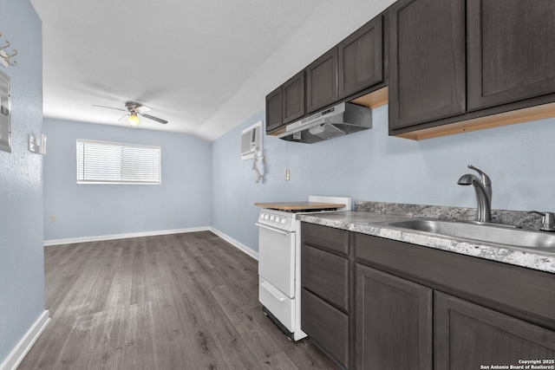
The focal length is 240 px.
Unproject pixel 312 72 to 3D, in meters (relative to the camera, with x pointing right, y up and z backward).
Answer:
(0.30, 0.97, -2.08)

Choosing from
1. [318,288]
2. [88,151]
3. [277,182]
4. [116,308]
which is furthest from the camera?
[88,151]

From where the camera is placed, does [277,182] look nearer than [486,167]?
No

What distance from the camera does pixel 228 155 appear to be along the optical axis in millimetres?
5227

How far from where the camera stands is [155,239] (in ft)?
17.4

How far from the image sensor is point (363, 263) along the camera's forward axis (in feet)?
4.20

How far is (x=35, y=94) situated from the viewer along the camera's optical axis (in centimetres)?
196

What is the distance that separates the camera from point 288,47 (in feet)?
7.82

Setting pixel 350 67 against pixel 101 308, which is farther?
pixel 101 308

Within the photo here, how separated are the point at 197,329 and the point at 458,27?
255 centimetres

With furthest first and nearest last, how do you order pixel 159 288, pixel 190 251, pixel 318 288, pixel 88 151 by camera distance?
pixel 88 151 → pixel 190 251 → pixel 159 288 → pixel 318 288

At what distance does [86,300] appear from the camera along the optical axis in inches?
97.5

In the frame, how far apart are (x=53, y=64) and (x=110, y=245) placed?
132 inches

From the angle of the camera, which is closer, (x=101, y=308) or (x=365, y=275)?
(x=365, y=275)

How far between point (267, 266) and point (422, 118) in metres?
1.60

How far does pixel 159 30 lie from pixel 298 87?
138 centimetres

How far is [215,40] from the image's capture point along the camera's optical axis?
236cm

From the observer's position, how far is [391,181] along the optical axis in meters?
1.81

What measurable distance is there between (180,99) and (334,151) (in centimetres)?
278

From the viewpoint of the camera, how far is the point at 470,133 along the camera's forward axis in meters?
1.38

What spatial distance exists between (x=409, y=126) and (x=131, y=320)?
2.61 meters

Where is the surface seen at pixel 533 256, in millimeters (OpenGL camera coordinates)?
(749, -208, -710)

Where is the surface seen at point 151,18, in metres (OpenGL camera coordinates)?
(-1.08, 1.42, -2.07)
